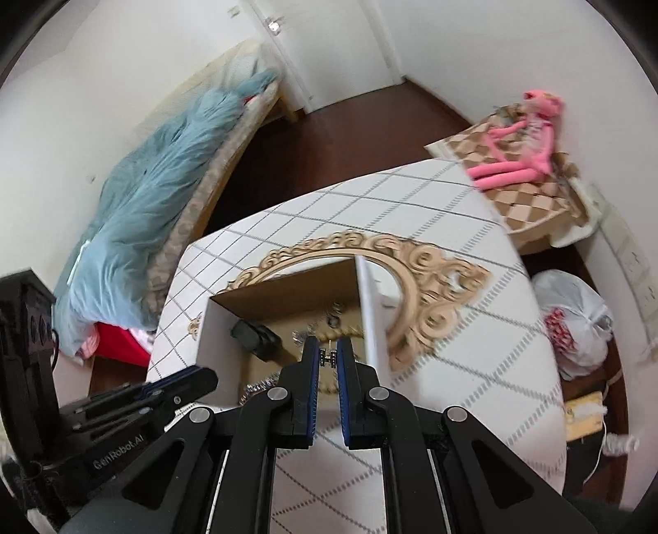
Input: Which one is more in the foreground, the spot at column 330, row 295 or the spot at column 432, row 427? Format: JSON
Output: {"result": "spot at column 432, row 427"}
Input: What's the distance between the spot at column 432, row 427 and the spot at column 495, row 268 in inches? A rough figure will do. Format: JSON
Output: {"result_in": 9}
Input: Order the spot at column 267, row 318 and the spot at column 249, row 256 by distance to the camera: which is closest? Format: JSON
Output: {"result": "spot at column 267, row 318"}
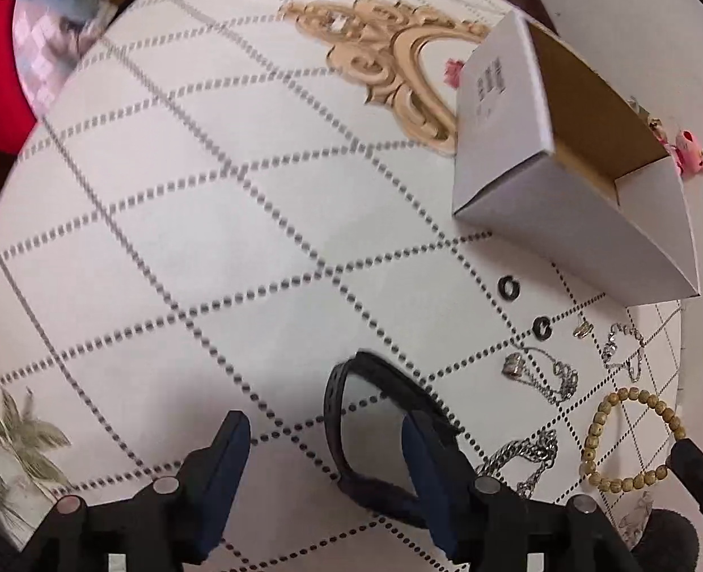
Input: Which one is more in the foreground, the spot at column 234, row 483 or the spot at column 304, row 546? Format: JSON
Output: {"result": "spot at column 234, row 483"}
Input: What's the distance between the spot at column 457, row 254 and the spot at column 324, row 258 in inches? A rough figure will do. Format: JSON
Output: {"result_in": 3}
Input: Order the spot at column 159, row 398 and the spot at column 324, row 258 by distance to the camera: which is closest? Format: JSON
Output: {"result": "spot at column 159, row 398"}
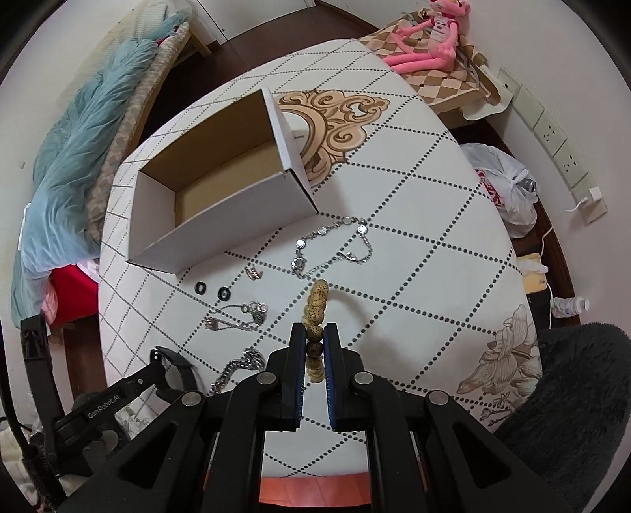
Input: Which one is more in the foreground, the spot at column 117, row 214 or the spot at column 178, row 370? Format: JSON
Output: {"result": "spot at column 178, row 370"}
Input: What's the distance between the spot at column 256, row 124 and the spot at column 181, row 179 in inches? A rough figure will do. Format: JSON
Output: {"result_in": 5}
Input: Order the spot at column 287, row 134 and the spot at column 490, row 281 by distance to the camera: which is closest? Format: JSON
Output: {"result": "spot at column 490, row 281"}
